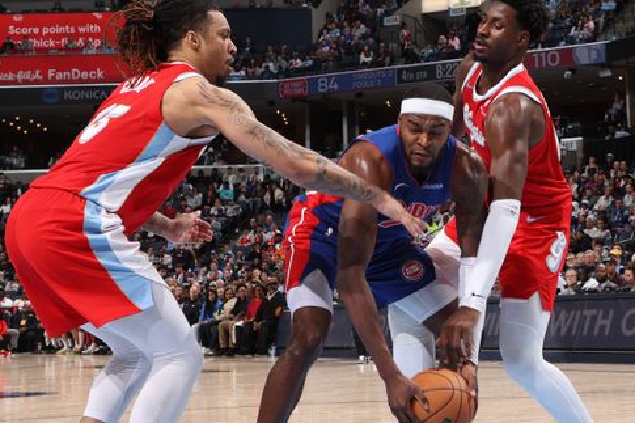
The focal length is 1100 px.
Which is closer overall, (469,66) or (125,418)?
(469,66)

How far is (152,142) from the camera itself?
12.6 feet

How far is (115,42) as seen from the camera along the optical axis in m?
4.16

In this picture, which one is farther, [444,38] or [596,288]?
[444,38]

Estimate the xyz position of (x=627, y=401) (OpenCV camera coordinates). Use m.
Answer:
(2.50, 1.53, 8.69)

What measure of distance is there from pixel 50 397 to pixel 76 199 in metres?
7.64

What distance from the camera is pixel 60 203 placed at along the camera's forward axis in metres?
3.82

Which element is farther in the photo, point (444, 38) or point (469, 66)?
point (444, 38)

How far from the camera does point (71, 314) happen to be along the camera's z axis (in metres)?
3.81

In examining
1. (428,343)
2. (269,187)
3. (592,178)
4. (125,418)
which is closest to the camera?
(428,343)

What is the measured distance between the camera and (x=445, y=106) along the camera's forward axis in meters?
4.30

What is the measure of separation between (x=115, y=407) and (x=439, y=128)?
1611 millimetres

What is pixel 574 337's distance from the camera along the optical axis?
47.1ft

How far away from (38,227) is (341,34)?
112ft

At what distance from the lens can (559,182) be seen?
4959 millimetres

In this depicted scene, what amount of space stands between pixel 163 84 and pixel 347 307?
1038 millimetres

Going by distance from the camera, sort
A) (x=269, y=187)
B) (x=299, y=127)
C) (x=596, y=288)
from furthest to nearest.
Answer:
1. (x=299, y=127)
2. (x=269, y=187)
3. (x=596, y=288)

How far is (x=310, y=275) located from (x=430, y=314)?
23.0 inches

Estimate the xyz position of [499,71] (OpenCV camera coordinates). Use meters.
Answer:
(0.80, -0.62, 4.85)

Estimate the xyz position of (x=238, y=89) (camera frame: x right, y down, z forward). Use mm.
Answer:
(-2462, -3826, 35017)

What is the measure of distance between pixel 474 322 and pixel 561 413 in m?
0.80

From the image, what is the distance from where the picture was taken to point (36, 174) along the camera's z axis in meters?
36.0

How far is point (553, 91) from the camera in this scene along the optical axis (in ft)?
116
